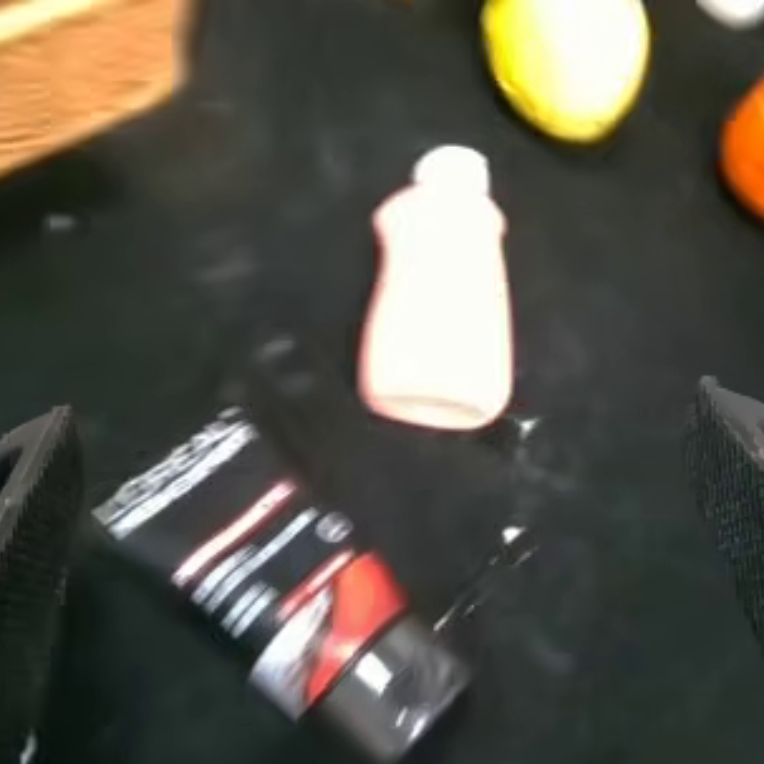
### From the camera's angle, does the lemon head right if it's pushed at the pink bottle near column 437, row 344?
no

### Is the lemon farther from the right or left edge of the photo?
left

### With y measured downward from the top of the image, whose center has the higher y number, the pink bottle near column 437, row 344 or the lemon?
the pink bottle

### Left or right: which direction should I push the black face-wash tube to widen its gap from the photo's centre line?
left

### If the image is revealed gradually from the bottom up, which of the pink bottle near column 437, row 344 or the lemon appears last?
the lemon

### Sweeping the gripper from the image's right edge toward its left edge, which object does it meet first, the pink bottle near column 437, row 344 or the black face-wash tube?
the pink bottle

